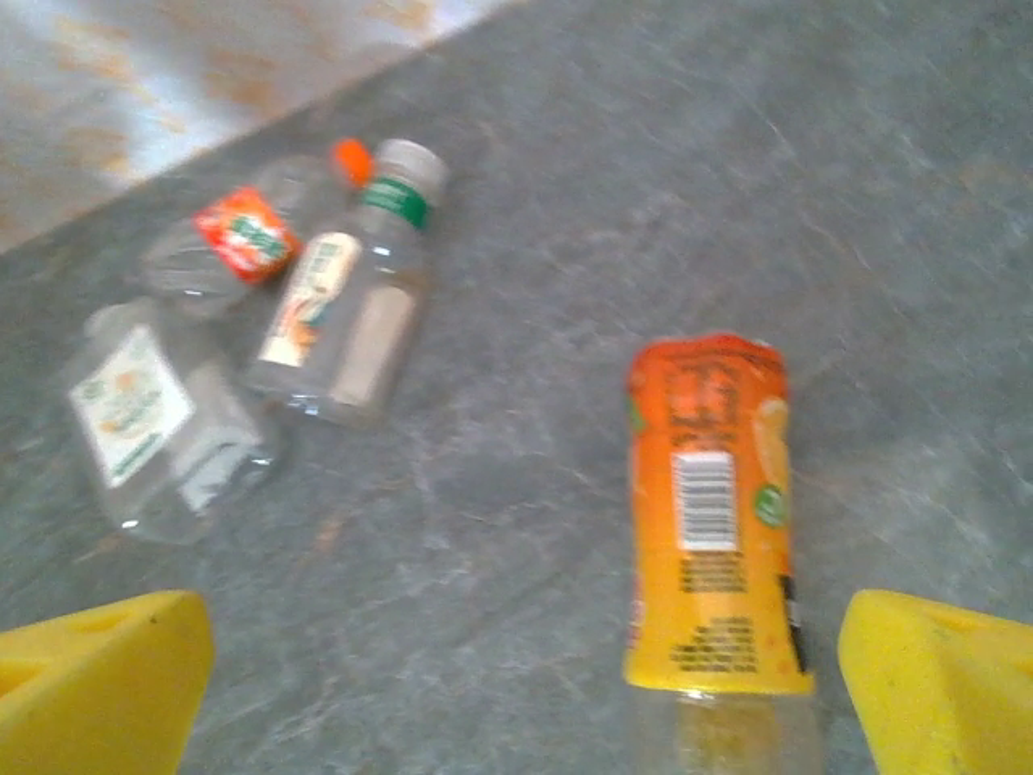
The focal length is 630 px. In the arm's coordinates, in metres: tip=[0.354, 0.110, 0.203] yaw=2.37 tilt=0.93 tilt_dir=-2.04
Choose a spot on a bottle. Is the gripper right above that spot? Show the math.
Bottle: at (357, 291)
Going straight down, the gripper lands at: (674, 641)
Offset right in the image ≈ -0.147 m
Offset up in the image ≈ 0.170 m
Image right, in the arm's axes = (cos(yaw), sin(yaw)) = (cos(2.37), sin(2.37)) = (-0.717, 0.697)
Image up, in the arm's axes = (-sin(yaw), cos(yaw)) = (-0.697, -0.717)
Move = offset right × image right + offset up × image up = -0.147 × (-0.717, 0.697) + 0.170 × (-0.697, -0.717) = (-0.013, -0.224) m
New position = tip + move = (0.354, 0.110) + (-0.013, -0.224) = (0.341, -0.114) m
Distance to move = √((-0.013)² + (-0.224)²) = 0.224 m
Lined up (within 0.02 m)? 0.224 ≥ 0.02, so no
